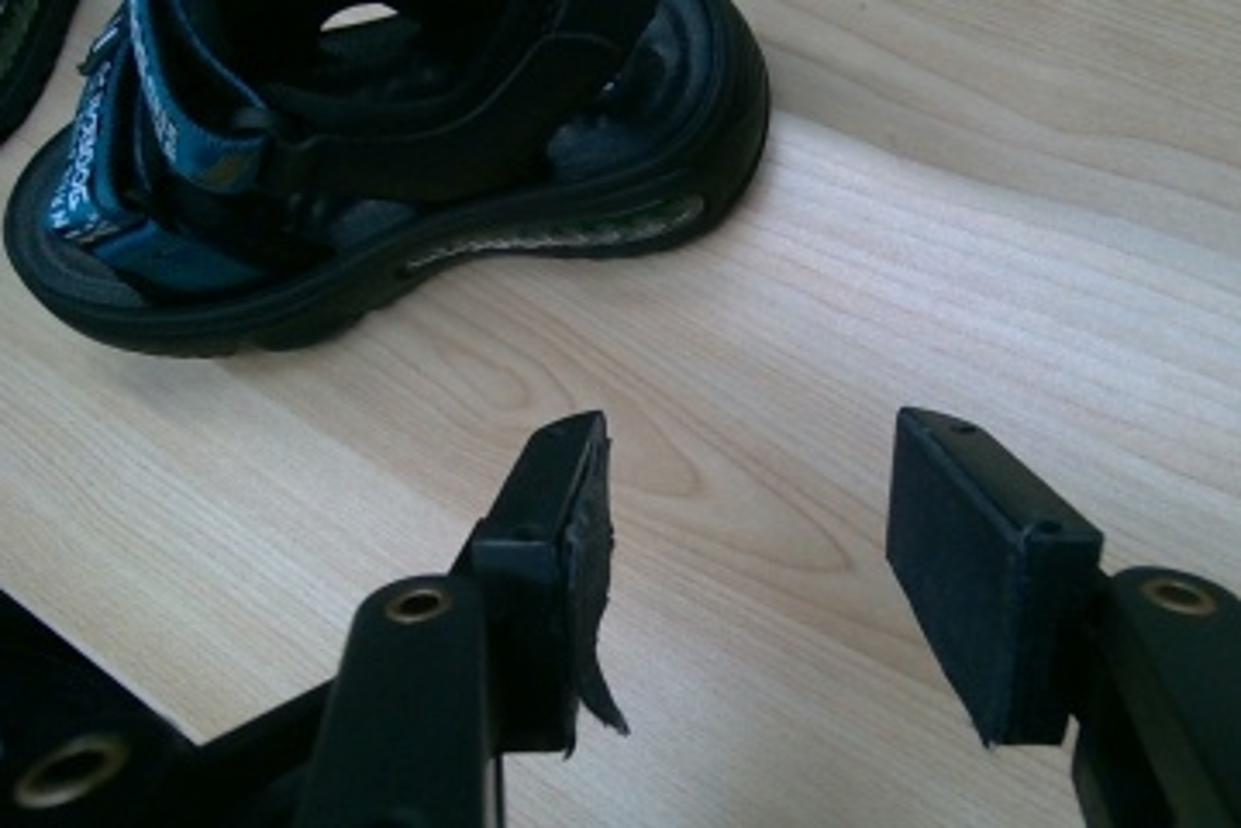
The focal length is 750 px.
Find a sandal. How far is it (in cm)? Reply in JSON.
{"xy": [294, 160], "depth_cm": 13.6}
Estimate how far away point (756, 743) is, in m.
0.167
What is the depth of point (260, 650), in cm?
19.1
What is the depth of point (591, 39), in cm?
13.4
